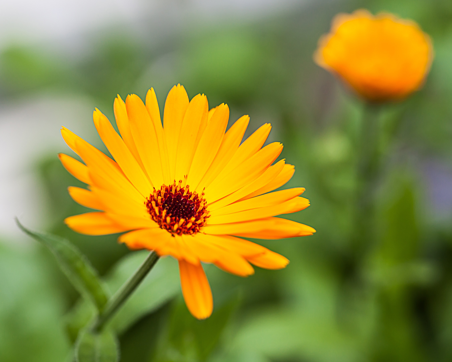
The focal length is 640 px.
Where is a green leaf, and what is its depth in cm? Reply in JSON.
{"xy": [139, 298], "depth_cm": 16.4}
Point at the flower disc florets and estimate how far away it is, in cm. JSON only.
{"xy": [177, 208], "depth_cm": 15.9}
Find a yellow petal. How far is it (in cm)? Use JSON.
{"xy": [261, 229], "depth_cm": 12.8}
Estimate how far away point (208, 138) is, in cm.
14.5
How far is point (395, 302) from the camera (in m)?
0.243
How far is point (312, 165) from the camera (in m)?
0.275
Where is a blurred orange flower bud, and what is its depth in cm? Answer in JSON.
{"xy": [376, 54], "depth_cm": 21.9}
